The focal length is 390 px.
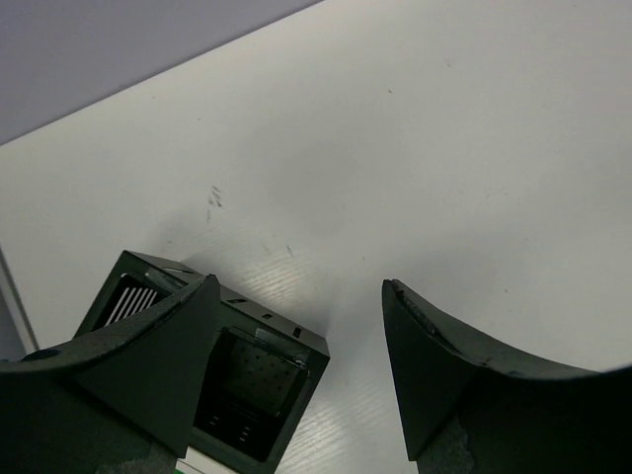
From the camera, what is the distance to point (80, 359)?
71 mm

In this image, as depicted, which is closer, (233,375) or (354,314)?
(233,375)

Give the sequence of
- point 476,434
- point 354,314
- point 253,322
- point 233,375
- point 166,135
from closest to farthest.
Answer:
1. point 476,434
2. point 253,322
3. point 233,375
4. point 354,314
5. point 166,135

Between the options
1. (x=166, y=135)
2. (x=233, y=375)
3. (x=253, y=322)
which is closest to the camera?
(x=253, y=322)

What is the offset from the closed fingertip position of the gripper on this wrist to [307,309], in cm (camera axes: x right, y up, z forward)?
(-0.2, -6.1, 28.2)

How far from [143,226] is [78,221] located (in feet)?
0.254

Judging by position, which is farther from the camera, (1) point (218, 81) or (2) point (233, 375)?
(1) point (218, 81)

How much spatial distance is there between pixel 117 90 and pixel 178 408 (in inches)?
18.34

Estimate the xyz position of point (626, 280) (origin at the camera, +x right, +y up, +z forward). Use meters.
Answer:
(0.355, -0.047, 0.435)

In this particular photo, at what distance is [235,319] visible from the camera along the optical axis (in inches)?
11.94

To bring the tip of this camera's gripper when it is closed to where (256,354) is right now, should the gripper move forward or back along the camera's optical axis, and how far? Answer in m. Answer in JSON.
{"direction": "forward", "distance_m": 0.252}

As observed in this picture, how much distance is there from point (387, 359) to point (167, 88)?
41.1 centimetres

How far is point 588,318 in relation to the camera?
16.91 inches

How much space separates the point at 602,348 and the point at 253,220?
0.417 metres

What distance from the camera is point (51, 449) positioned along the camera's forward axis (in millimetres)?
62

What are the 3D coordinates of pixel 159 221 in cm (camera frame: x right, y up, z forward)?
(-17.9, 2.0, 44.5)

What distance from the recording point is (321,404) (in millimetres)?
418

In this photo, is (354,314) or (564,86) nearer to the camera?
(354,314)

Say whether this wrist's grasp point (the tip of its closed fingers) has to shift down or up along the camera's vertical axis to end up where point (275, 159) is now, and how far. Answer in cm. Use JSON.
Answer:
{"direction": "up", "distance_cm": 11.2}

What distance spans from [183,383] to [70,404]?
5.4cm

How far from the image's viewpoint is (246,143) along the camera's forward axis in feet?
1.500

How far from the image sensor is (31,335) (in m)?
0.443

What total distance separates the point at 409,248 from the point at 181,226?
0.862 feet

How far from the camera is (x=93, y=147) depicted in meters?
0.457

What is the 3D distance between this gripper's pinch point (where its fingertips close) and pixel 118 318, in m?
0.255

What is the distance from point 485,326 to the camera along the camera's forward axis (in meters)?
0.429

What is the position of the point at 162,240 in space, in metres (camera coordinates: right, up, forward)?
(-0.175, -0.001, 0.442)
